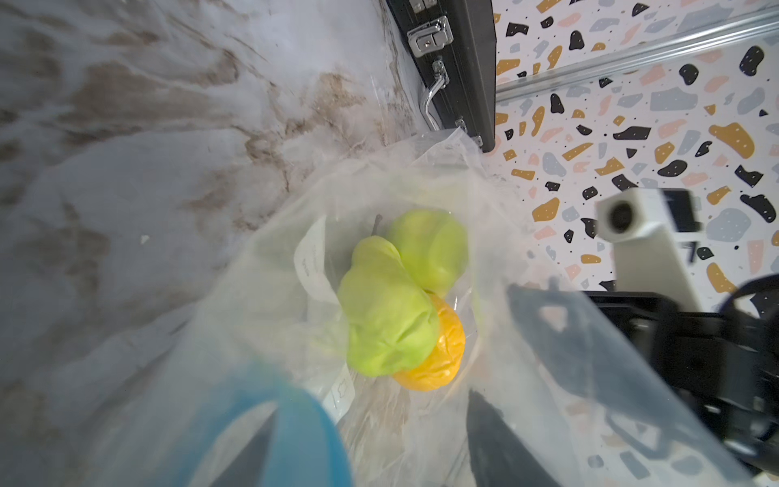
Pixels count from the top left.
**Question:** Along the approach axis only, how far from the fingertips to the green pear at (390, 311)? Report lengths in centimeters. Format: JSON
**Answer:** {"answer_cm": 5.6}

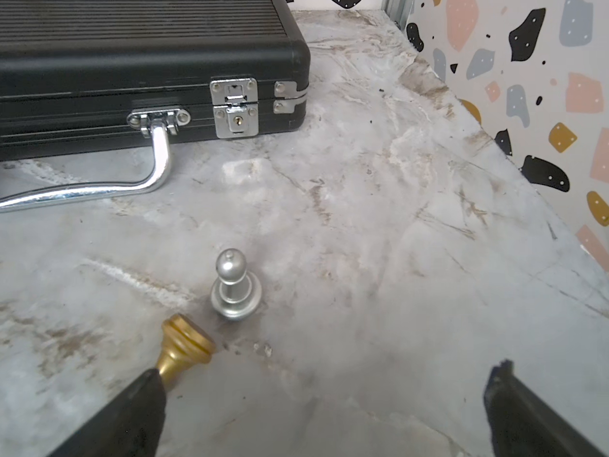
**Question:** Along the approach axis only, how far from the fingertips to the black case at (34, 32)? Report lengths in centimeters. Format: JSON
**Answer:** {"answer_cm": 13.0}

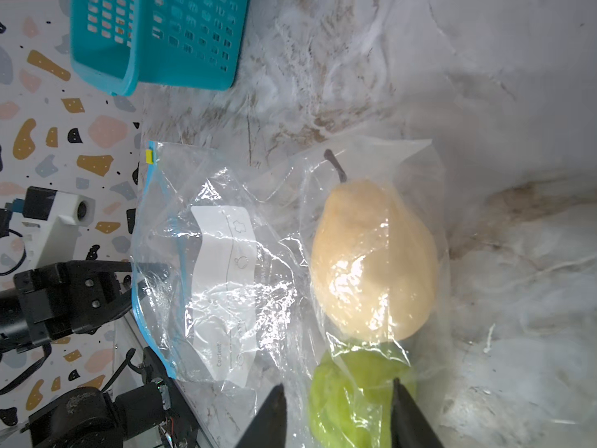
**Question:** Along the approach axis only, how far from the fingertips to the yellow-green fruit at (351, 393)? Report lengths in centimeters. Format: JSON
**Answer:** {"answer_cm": 4.5}

